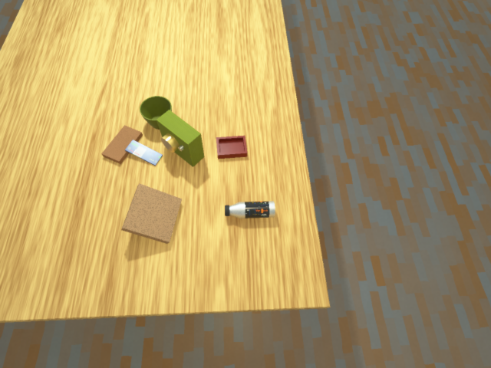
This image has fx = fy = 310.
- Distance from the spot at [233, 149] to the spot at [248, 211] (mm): 234 mm
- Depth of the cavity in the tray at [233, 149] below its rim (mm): 15 mm
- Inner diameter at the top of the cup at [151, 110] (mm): 92 mm
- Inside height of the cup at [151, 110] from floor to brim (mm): 65 mm
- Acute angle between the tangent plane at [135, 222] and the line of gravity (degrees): 62 degrees
